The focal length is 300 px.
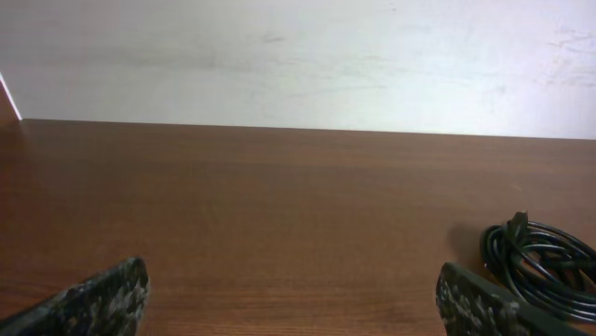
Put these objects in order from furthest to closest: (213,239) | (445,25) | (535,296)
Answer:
(445,25) → (213,239) → (535,296)

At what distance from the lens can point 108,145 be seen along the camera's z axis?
0.54 meters

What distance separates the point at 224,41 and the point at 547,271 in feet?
1.88

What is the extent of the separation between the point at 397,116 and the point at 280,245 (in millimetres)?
403

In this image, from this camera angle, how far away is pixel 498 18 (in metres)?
0.53

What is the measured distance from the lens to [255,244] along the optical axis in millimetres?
343

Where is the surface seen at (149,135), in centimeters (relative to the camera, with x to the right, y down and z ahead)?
(-28.5, -6.3, 57.2)

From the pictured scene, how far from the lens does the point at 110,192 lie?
41.4cm

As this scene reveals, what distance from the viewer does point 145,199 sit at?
0.40 m

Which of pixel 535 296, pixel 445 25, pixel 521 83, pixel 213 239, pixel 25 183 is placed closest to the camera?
pixel 535 296

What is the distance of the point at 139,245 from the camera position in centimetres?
33.3

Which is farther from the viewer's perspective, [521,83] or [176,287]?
[521,83]

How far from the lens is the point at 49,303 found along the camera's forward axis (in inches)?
2.45

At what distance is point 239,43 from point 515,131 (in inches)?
23.25

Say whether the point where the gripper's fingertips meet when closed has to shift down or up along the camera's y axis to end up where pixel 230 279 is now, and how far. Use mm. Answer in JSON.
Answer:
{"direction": "down", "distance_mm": 76}

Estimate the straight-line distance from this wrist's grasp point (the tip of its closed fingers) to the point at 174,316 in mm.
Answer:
222

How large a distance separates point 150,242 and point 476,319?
33.8 centimetres

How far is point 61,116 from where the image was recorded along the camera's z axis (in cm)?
62.0

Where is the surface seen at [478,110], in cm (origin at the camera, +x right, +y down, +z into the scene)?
(36.4, -11.9, 61.1)

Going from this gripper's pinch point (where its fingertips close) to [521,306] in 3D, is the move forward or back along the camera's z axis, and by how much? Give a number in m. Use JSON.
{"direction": "back", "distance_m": 0.028}

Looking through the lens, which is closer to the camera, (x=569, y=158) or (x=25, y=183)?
(x=25, y=183)

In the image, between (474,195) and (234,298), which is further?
(474,195)

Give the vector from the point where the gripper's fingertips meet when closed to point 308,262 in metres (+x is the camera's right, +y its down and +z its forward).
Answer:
(0.011, 0.066, 0.228)

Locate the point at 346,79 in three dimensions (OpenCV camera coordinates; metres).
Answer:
(0.091, -0.172, 0.582)

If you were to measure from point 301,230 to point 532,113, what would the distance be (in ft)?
1.86

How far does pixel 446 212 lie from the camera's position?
1.334 ft

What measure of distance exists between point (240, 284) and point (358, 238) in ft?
0.48
